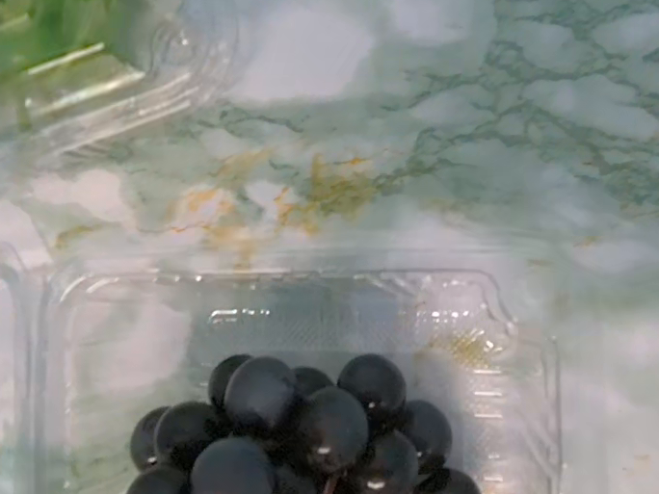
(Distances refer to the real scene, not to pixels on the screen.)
distance from pixel <514, 143> to pixel <188, 198> is roughly 10 centimeters
From the lens, pixel <48, 126> is about 22 centimeters away.
Looking through the camera, pixel <315, 144> is about 20 centimeters away.
The camera sees pixel <188, 198> at a depth of 21 centimeters.
A straight line from pixel <470, 362> to pixel <609, 424> would be 4 centimeters long.
Along the camera's viewing axis, pixel <648, 345> is 18 centimeters out.
In this image, the depth of pixel <609, 424> is roughly 18 centimeters.
